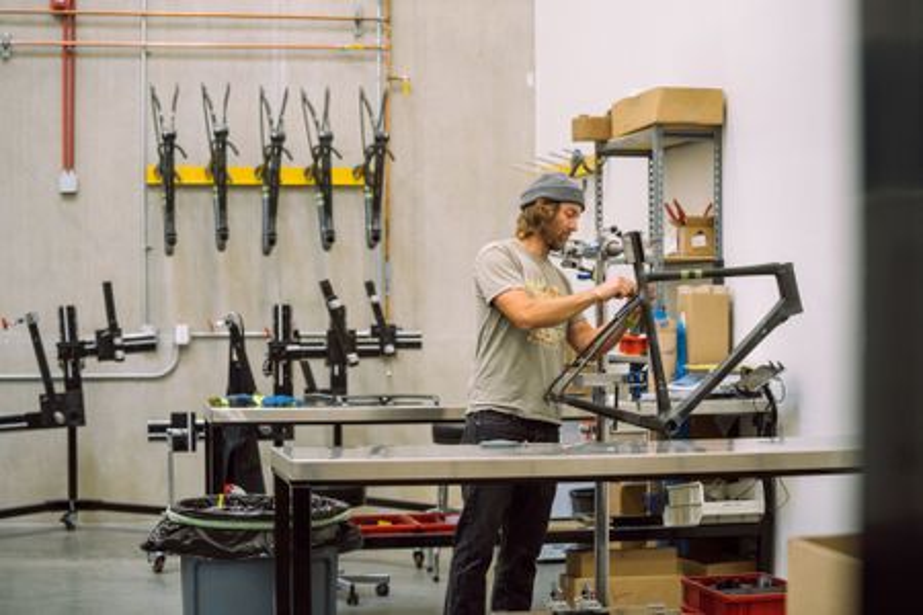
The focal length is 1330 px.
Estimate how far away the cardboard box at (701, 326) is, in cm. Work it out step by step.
Edges: (704, 283), (704, 367)
Physical span ≈ 29.6 cm
Span in pixels = 367 − 283 = 84 px
Depth = focal length × physical span / span in pixels = 1330 × 29.6 / 84 = 468.7 cm
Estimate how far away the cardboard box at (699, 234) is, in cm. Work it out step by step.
Edges: (695, 214), (695, 258)
Physical span ≈ 16.3 cm
Span in pixels = 258 − 214 = 44 px
Depth = focal length × physical span / span in pixels = 1330 × 16.3 / 44 = 492.7 cm
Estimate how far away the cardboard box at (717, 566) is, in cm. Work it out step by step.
Edges: (680, 567), (755, 567)
Physical span ≈ 25.7 cm
Span in pixels = 755 − 680 = 75 px
Depth = focal length × physical span / span in pixels = 1330 × 25.7 / 75 = 455.7 cm
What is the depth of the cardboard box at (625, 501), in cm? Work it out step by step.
Edges: (608, 499), (647, 499)
Physical span ≈ 14.8 cm
Span in pixels = 647 − 608 = 39 px
Depth = focal length × physical span / span in pixels = 1330 × 14.8 / 39 = 504.7 cm
